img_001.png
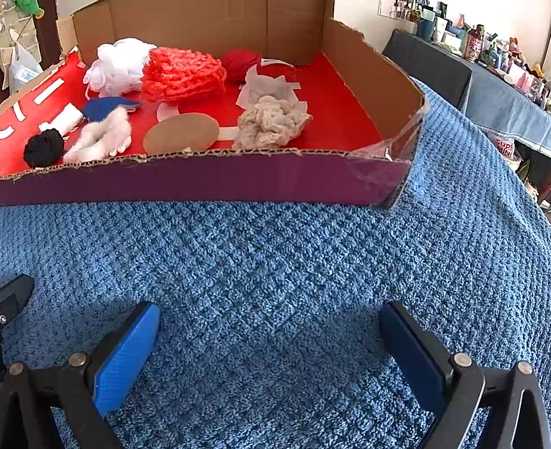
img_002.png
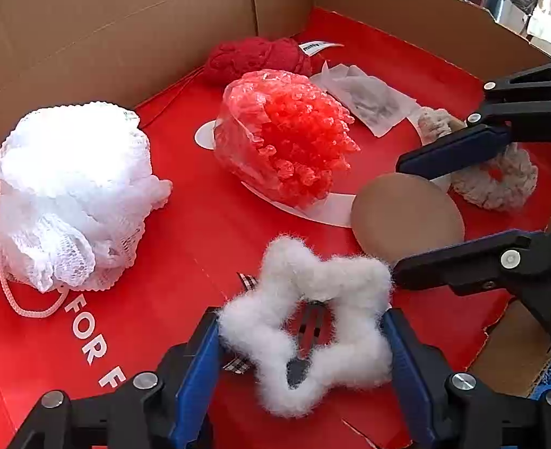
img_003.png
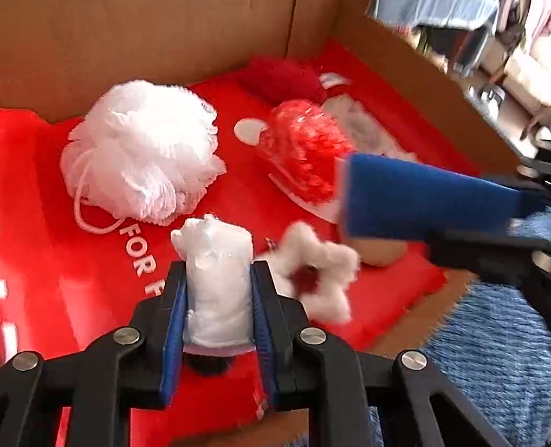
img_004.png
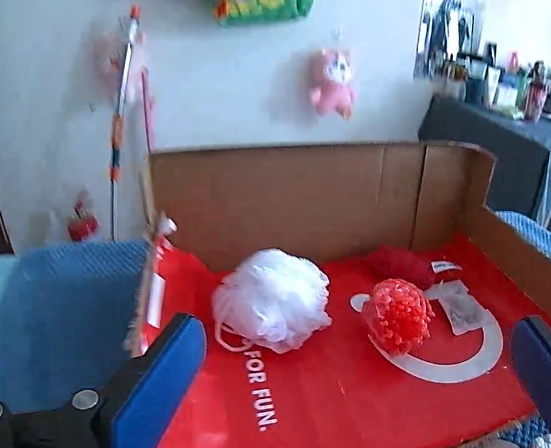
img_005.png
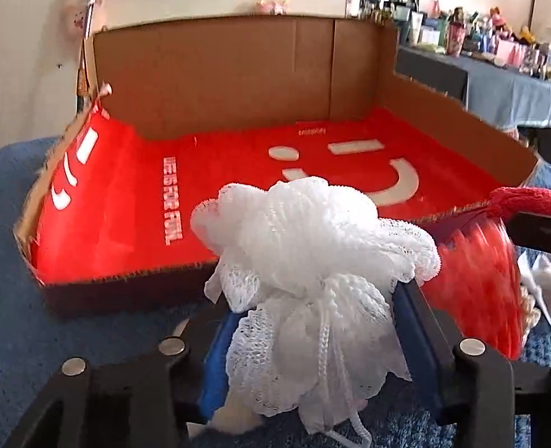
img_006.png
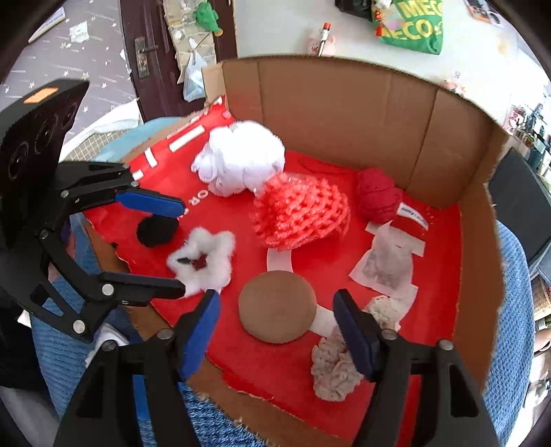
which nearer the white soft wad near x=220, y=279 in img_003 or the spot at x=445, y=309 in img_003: the white soft wad near x=220, y=279 in img_003
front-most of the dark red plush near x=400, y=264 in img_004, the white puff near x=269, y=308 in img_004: the white puff
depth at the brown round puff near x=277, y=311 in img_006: 14 cm
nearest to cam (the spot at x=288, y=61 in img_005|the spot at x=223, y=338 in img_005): the spot at x=223, y=338 in img_005
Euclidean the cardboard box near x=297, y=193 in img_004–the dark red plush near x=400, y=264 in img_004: 13 cm
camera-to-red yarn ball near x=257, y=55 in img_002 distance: 20 cm
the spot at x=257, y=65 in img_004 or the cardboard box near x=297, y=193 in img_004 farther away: the spot at x=257, y=65 in img_004
